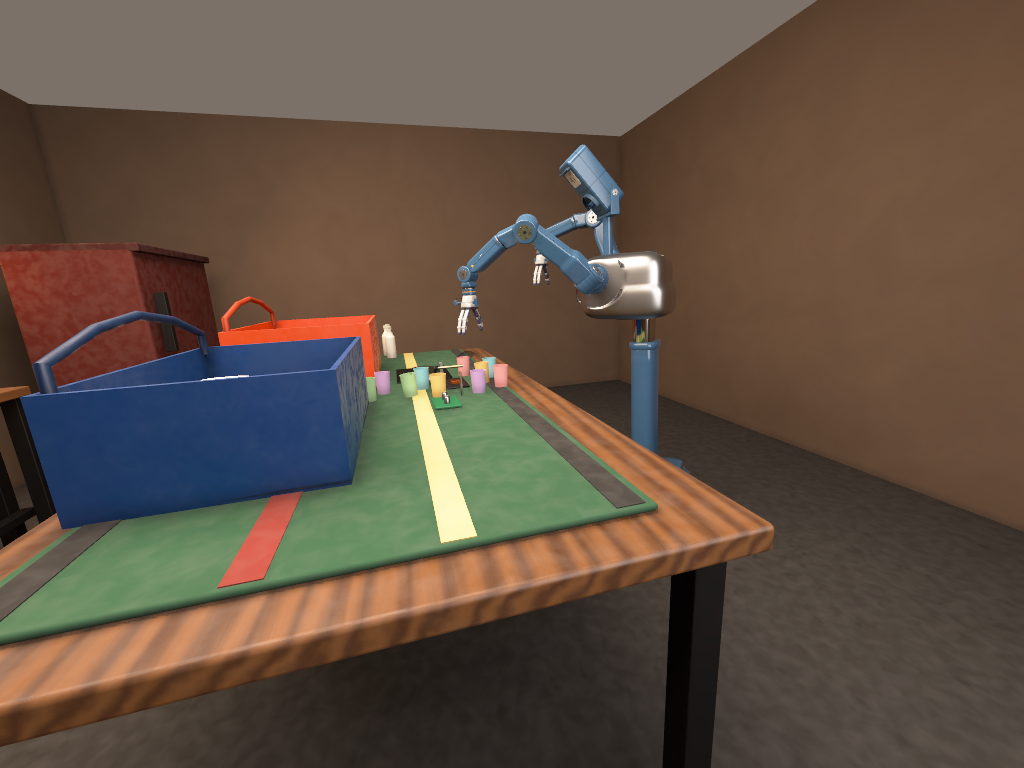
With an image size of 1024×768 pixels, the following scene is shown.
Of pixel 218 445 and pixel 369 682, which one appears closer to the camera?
pixel 218 445

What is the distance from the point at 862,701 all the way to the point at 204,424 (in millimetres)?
1753

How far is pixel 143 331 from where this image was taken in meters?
2.560

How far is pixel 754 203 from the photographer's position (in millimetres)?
2978

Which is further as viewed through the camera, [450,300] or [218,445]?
[450,300]

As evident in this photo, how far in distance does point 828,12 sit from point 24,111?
18.253 feet

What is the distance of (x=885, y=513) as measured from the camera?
2015 millimetres

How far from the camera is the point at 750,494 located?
88.60 inches

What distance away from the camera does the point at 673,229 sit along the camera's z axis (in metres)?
3.843

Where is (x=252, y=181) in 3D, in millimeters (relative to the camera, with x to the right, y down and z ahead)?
(-2306, -1799, 3698)

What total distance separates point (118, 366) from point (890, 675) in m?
3.889

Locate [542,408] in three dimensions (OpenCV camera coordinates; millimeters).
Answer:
(101, 81, 1380)

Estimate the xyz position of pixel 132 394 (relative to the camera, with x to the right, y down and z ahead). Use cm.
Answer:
(-65.5, 1.8, 71.8)

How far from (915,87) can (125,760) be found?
394.7 cm

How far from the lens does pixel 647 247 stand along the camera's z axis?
425.5 cm

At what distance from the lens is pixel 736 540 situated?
653mm

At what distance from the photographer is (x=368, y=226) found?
4.023 m

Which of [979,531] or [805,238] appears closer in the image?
[979,531]

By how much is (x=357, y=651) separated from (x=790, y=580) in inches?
67.65

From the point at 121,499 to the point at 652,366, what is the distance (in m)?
1.732

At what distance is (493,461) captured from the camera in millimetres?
935

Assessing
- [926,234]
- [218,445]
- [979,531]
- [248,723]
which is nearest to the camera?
[218,445]

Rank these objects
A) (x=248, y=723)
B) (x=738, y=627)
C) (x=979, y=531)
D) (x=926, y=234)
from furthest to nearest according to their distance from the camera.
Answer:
(x=926, y=234), (x=979, y=531), (x=738, y=627), (x=248, y=723)
